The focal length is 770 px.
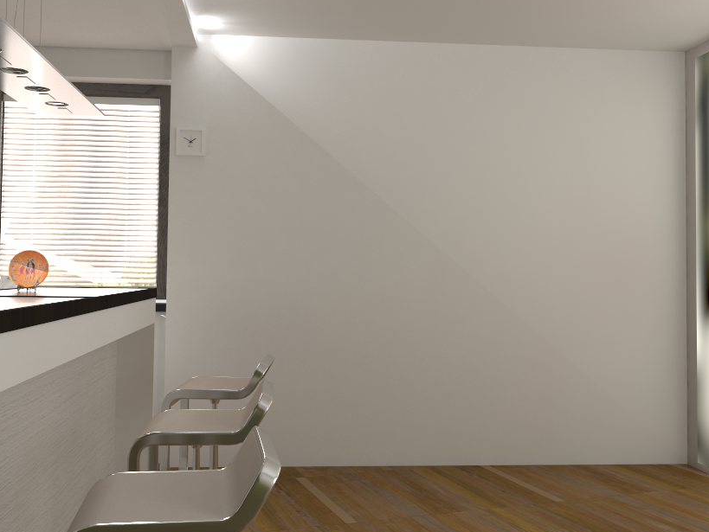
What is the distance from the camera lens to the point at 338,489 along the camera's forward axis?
4418 millimetres

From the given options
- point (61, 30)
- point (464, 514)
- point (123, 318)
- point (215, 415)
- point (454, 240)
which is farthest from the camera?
point (454, 240)

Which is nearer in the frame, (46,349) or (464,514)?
(46,349)

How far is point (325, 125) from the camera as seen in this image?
4.94 m

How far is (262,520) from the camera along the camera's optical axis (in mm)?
3842

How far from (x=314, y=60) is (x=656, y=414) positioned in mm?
3237

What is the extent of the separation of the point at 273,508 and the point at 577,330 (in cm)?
233

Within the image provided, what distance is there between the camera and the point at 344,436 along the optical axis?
4.94 meters

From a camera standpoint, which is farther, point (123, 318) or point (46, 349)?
point (123, 318)

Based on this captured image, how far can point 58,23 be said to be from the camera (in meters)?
4.39

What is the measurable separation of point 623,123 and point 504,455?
2336mm

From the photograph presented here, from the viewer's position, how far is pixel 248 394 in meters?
3.20

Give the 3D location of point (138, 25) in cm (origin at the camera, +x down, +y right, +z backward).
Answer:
(-141, -126, -442)

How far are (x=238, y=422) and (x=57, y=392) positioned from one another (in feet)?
3.28

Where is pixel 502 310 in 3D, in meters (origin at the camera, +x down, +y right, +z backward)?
(0.29, 0.96, -5.06)

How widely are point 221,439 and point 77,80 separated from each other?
3464 millimetres

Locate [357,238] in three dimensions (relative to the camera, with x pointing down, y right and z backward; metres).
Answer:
(-0.18, 0.02, -4.96)

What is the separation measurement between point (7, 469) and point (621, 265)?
13.1 feet

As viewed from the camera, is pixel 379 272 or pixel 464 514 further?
pixel 379 272

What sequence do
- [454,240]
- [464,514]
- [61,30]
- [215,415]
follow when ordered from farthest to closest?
1. [454,240]
2. [61,30]
3. [464,514]
4. [215,415]

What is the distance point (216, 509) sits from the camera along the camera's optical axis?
161cm

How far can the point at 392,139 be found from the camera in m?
4.99

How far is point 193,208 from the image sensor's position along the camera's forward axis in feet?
15.9
